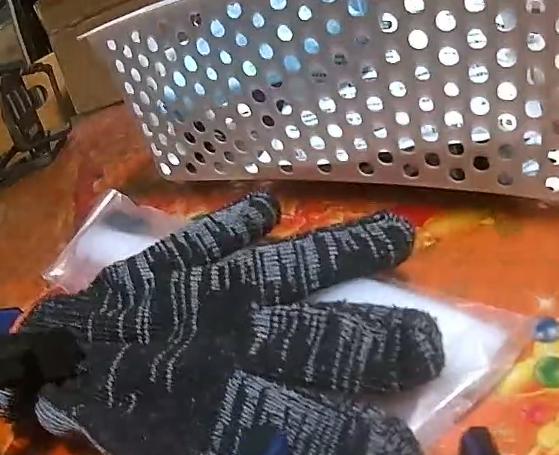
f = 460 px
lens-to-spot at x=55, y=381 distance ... 15.5 centimeters
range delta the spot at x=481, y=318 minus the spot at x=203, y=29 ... -7.3 centimeters
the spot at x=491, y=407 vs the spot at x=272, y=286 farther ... the spot at x=272, y=286
